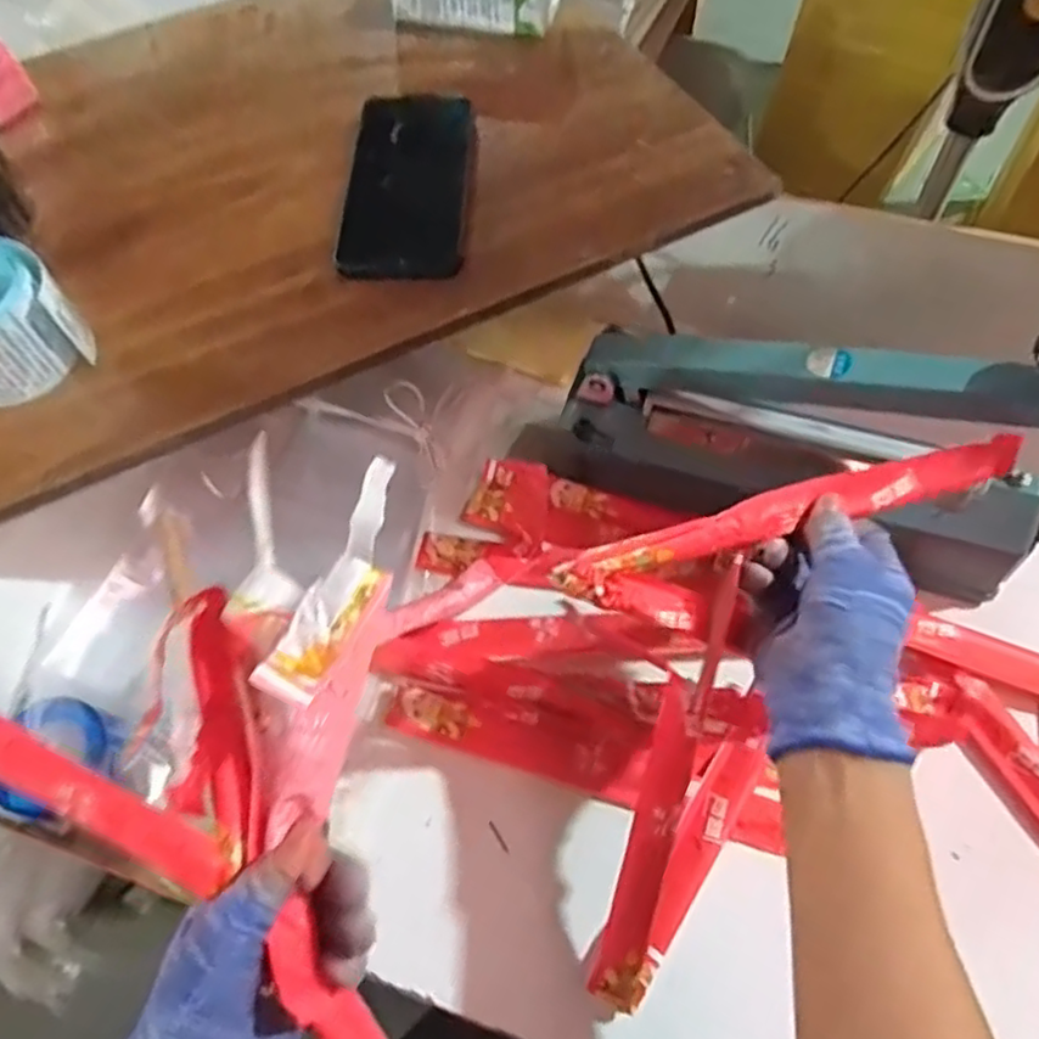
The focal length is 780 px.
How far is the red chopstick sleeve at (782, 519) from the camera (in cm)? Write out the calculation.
Edge pixels: (552, 575), (1017, 451)
True span ≈ 24.0 cm
Span in the image = sqrt((1017 - 552)^2 + (575 - 451)^2) = 481 px
Distance = focal length * true span / span in the image = 780 * 24.0 / 481 = 38.9 cm
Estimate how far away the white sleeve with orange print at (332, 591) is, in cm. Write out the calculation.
Edge pixels: (395, 466), (266, 692)
True span ≈ 11.7 cm
Span in the image = sqrt((395 - 266)^2 + (692 - 466)^2) = 260 px
Distance = focal length * true span / span in the image = 780 * 11.7 / 260 = 35.1 cm
